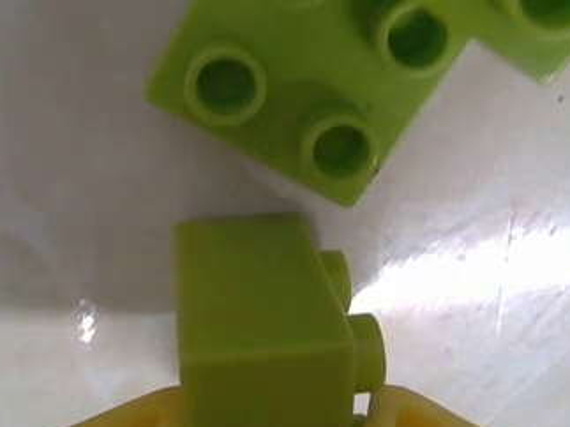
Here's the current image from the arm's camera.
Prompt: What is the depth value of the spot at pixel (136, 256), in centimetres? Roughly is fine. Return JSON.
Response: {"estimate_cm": 10}

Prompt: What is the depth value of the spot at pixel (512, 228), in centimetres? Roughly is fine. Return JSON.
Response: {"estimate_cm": 11}

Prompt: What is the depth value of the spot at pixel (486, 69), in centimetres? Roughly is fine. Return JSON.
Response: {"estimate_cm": 10}

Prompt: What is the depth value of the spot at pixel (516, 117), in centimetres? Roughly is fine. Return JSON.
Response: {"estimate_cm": 10}

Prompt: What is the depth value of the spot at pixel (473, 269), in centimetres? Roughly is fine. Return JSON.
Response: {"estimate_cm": 11}

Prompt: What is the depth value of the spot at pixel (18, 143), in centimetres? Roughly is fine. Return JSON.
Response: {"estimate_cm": 9}

